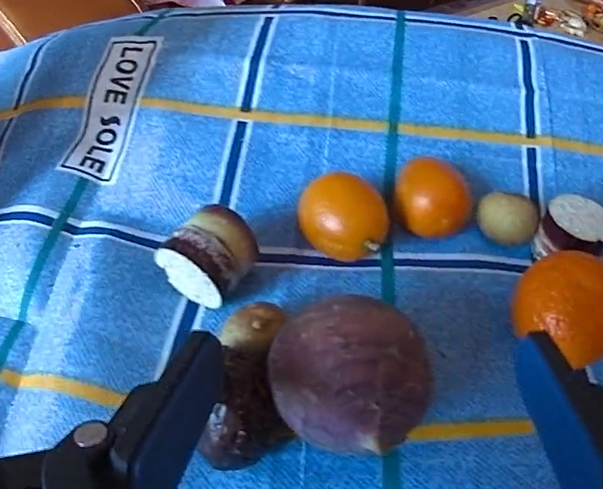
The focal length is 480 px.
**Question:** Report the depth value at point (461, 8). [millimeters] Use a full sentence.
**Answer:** Point (461, 8) lies at roughly 1478 mm from the camera.

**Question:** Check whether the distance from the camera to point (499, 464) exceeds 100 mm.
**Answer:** yes

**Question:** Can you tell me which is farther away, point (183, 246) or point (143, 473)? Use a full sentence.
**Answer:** In this photo, of point (183, 246) and point (143, 473), the more distant one is point (183, 246).

